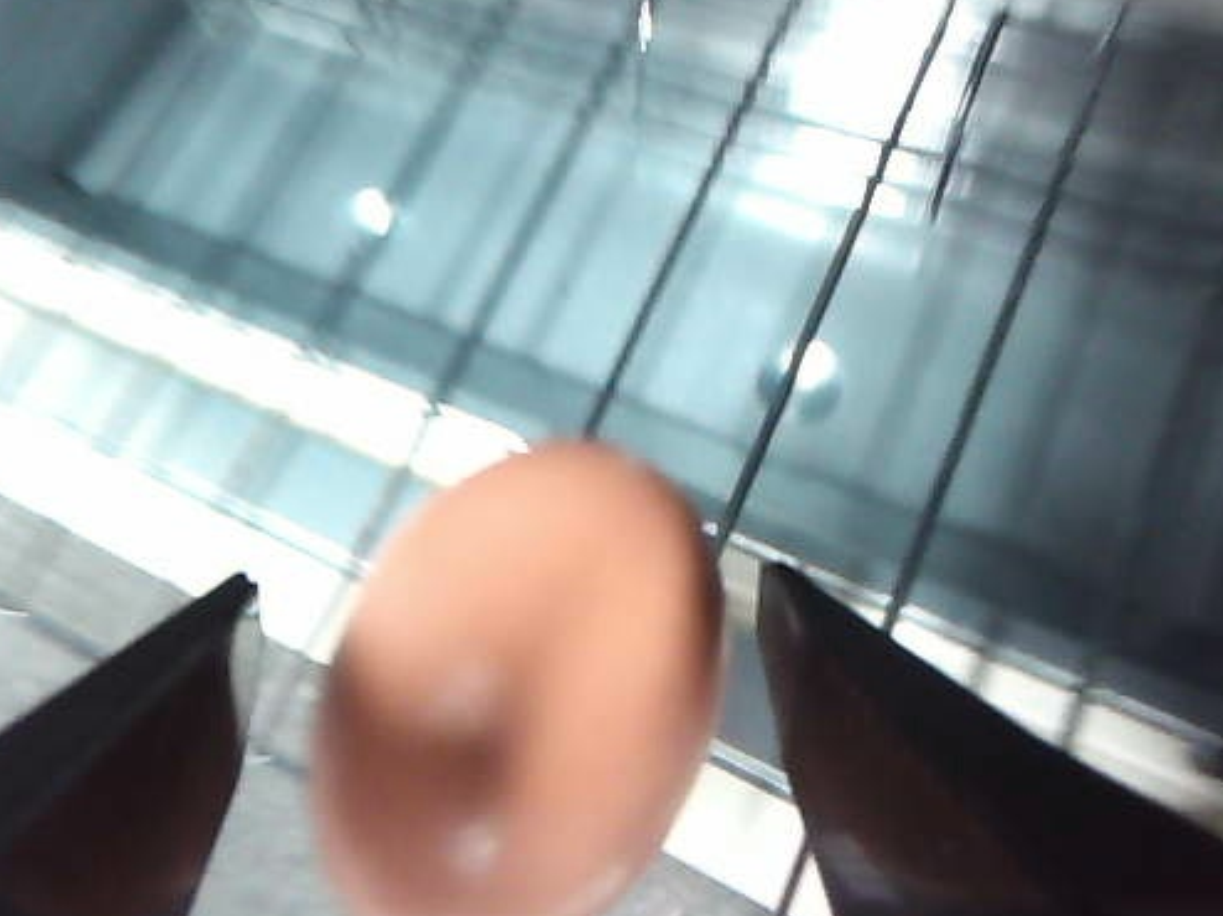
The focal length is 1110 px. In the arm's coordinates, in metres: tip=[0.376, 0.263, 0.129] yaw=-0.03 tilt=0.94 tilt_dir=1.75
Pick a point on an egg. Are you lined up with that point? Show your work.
Egg: pixel (528, 696)
Where the gripper would land if it went straight down: (516, 603)
Error right in the picture ≈ 0.004 m
Error up in the picture ≈ -0.013 m
Picture right, in the arm's axes = (cos(yaw), sin(yaw)) = (cos(-0.03), sin(-0.03)) = (1.000, -0.030)
Picture up, in the arm's axes = (-sin(yaw), cos(yaw)) = (0.030, 1.000)
Move = error right × picture right + error up × picture up = 0.004 × (1.000, -0.030) + (-0.013) × (0.030, 1.000) = (0.004, -0.013) m
Target = tip + move = (0.376, 0.263) + (0.004, -0.013) = (0.380, 0.250) m
Length of the move = √(0.004² + (-0.013)²) = 0.014 m
Lined up (within 0.02 m)? 0.014 < 0.02, so yes
